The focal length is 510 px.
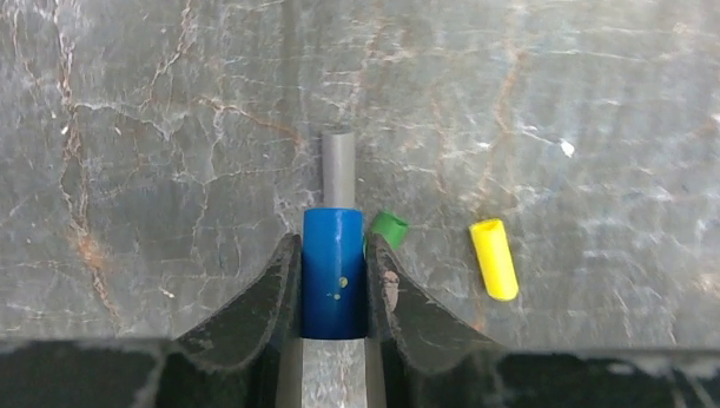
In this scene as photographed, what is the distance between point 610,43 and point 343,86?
10.2cm

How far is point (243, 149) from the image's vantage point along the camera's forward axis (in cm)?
20.0

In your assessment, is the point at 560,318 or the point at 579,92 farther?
the point at 560,318

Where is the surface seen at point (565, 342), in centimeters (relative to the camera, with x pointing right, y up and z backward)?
(8.7, -5.9, -22.2)

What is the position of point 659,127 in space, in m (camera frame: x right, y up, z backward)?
(0.116, 0.030, -0.198)

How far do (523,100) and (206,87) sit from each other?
12.3 cm

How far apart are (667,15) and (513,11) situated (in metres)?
0.06

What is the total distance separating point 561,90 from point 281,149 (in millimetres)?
111

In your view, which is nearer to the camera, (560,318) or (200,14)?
(200,14)

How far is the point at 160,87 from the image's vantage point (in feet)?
0.64

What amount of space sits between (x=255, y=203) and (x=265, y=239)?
0.02 meters

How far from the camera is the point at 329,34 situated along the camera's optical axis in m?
0.19

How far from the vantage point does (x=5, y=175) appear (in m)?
0.20

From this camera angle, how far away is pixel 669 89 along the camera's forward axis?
19.5 cm

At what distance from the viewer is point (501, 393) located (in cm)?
3.4

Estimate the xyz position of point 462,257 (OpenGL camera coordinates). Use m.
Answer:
(0.042, -0.022, -0.212)

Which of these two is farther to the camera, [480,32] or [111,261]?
[111,261]

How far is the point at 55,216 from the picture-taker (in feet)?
0.68

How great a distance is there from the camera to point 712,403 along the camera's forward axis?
1.32 inches

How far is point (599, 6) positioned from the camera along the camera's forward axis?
0.19m

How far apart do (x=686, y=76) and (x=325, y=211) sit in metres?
0.16
